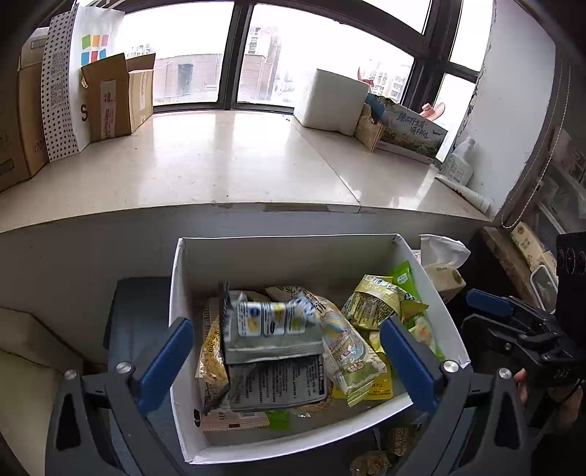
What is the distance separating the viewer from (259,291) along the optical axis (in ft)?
1.00

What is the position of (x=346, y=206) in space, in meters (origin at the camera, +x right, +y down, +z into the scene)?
(0.080, -0.067, 0.305)

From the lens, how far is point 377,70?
1.980 ft

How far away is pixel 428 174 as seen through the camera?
1.801ft

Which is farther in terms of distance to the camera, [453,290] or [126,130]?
[126,130]

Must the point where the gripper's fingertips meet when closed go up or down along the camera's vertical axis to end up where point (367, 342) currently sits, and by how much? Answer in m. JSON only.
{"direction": "down", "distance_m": 0.063}

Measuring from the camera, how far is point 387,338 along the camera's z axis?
0.324 feet

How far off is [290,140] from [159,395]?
0.50m

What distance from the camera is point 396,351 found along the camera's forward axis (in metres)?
0.09

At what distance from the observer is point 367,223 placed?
33.9 centimetres

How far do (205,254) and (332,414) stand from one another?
240mm

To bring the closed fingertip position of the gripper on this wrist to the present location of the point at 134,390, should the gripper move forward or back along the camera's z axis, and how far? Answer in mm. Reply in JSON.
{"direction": "back", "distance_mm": 74}

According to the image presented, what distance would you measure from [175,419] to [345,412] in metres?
0.20

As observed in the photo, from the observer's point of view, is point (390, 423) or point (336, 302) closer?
point (390, 423)

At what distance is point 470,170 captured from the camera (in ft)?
1.67

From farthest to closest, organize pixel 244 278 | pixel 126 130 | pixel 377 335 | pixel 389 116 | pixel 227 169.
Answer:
pixel 389 116
pixel 126 130
pixel 227 169
pixel 244 278
pixel 377 335

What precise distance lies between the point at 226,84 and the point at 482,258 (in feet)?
3.50

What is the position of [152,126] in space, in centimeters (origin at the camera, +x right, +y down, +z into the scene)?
(-34.4, -32.0, 42.2)

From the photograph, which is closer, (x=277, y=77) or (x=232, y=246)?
(x=232, y=246)

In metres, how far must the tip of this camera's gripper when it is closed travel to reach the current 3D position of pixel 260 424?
0.15

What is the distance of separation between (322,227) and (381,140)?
430 mm

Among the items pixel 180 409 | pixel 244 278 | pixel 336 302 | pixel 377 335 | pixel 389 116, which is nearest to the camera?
pixel 180 409

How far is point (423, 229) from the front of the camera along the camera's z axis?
390 mm

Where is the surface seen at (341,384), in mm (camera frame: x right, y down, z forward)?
(46, 117, 174)

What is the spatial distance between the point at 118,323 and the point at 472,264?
100.6cm

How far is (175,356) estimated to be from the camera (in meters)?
0.09

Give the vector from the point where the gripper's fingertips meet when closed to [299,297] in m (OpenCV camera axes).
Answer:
(0.012, 0.017, 0.137)
